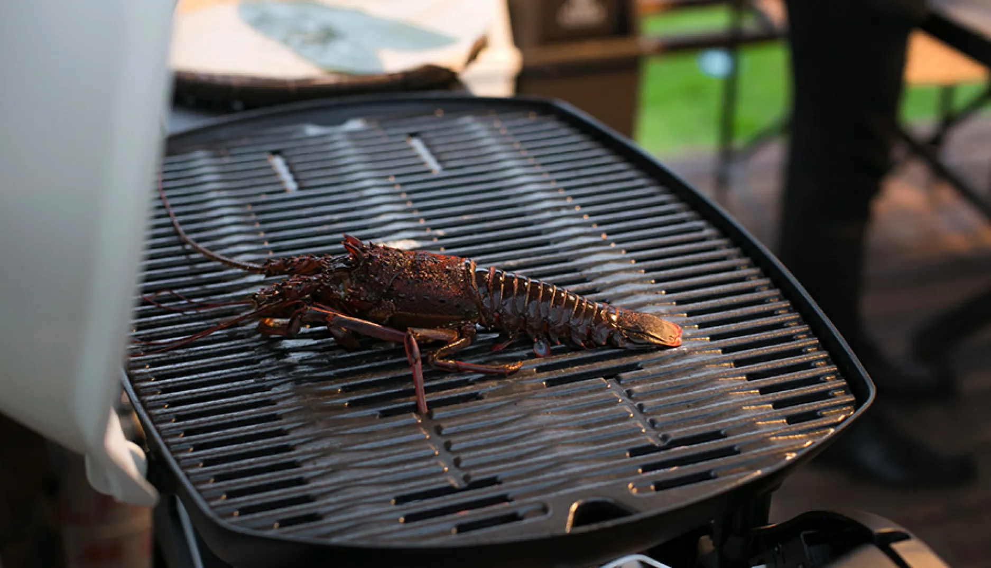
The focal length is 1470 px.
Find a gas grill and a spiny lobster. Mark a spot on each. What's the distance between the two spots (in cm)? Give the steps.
Gas grill: at (475, 438), depth ≈ 113.3 cm
Spiny lobster: at (424, 304), depth ≈ 123.5 cm
Difference in the image plane ≈ 11.1 cm
Depth difference = 123.5 - 113.3 = 10.2 cm
Total distance = √(difference in the image plane² + depth difference²) = √(11.1² + 10.2²) = 15.1 cm
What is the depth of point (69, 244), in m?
0.98
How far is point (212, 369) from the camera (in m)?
1.21
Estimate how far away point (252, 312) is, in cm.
122.2
